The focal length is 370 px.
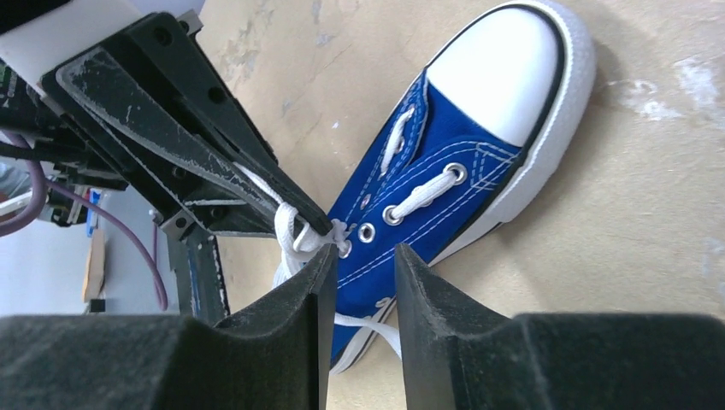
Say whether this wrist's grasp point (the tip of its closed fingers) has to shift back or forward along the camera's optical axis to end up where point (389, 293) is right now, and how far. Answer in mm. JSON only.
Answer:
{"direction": "forward", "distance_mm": 37}

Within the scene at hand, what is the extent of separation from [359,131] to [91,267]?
809mm

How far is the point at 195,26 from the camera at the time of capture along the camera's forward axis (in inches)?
7.37

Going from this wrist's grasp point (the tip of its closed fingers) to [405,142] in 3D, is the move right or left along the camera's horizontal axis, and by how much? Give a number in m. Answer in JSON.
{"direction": "right", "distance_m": 0.020}

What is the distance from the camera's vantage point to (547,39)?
0.464ft

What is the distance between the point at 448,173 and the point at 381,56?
144 mm

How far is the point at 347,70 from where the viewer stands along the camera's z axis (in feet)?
0.951

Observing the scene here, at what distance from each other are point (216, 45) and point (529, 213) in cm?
49.2

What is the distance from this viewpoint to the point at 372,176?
0.679 ft

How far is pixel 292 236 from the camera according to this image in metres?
0.163

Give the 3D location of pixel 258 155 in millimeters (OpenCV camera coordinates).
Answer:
(-51, -26, 171)

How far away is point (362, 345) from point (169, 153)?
0.494 ft

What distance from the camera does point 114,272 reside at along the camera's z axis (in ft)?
2.438

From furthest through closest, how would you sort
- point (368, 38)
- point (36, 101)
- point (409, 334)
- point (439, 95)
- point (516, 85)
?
point (368, 38), point (36, 101), point (439, 95), point (516, 85), point (409, 334)

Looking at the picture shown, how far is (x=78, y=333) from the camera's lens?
34 millimetres

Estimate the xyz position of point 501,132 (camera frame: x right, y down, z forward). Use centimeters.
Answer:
(5.3, -3.2, 14.9)

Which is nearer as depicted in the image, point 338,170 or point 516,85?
point 516,85

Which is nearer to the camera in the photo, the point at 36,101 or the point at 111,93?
the point at 111,93

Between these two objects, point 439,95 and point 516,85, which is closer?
point 516,85

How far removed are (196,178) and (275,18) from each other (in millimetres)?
267

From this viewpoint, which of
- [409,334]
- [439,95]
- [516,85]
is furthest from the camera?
[439,95]

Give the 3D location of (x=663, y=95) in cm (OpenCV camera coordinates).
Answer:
(11.6, -4.6, 14.5)

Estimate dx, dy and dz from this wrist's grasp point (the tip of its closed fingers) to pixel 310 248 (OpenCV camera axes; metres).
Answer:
(-0.025, 0.002, 0.019)

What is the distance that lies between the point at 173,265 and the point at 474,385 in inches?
21.16

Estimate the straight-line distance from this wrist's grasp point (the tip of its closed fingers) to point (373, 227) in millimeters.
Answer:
26

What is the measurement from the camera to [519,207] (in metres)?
0.168

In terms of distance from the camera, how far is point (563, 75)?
140 mm
